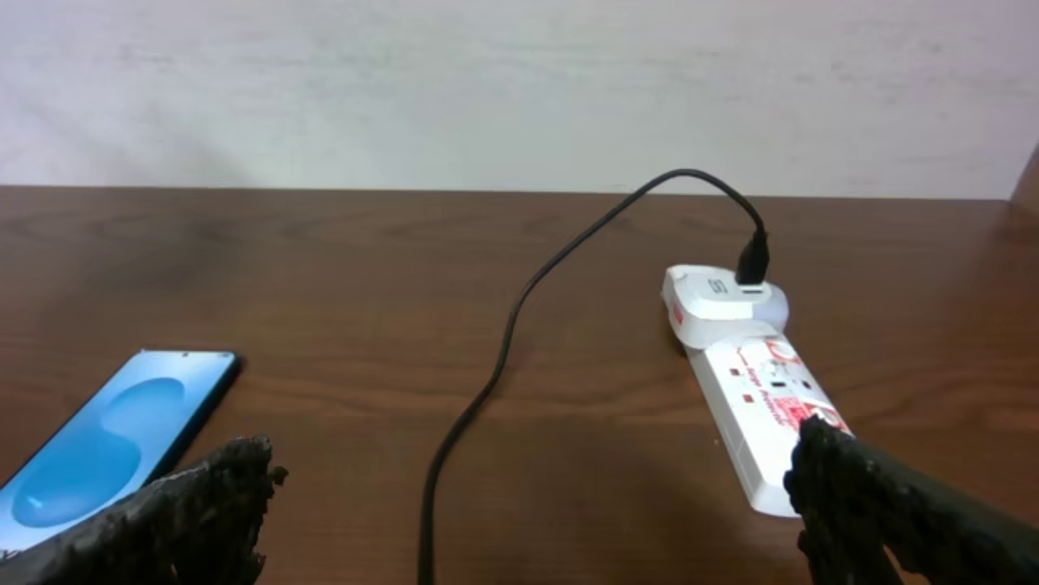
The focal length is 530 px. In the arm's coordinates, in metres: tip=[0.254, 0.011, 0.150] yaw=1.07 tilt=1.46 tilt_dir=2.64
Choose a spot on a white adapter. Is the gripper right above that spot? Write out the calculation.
White adapter: at (715, 296)
Where the gripper would land: below the image
Gap right in the image ≈ 0.126 m
Gap up in the image ≈ 0.220 m
Image right, in the arm's axes = (cos(yaw), sin(yaw)) = (cos(1.07), sin(1.07)) = (0.480, 0.877)
Image up, in the arm's axes = (-sin(yaw), cos(yaw)) = (-0.877, 0.480)
Move = gap right × image right + gap up × image up = 0.126 × (0.480, 0.877) + 0.220 × (-0.877, 0.480) = (-0.132, 0.216) m
Target = tip + move = (0.254, 0.011) + (-0.132, 0.216) = (0.122, 0.227) m
Distance to move = √((-0.132)² + 0.216²) = 0.253 m
Lined up (within 0.02 m)? 0.253 ≥ 0.02, so no
